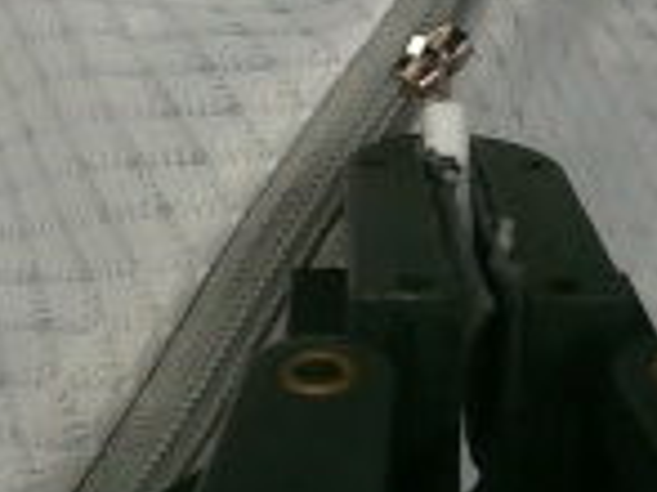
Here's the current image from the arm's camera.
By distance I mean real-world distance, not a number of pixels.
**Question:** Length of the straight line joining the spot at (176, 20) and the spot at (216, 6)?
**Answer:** approx. 0.008 meters

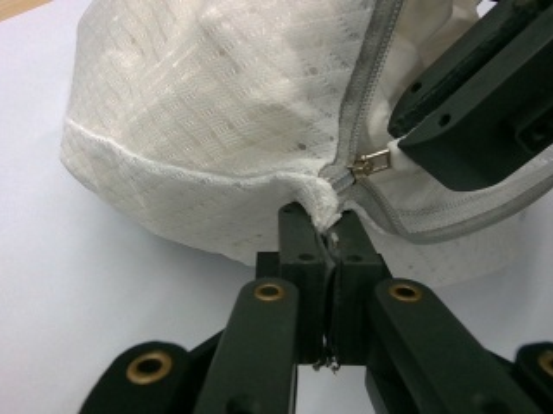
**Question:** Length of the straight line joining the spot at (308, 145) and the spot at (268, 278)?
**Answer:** approx. 0.044 meters

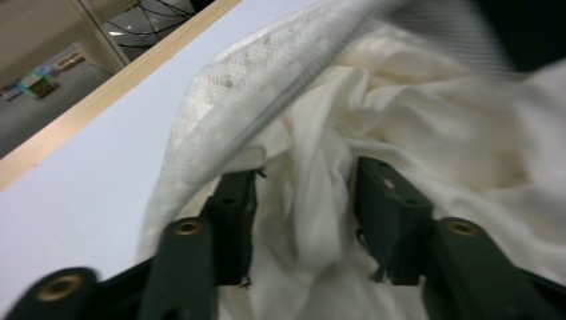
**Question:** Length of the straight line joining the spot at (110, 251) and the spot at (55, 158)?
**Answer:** approx. 0.150 meters

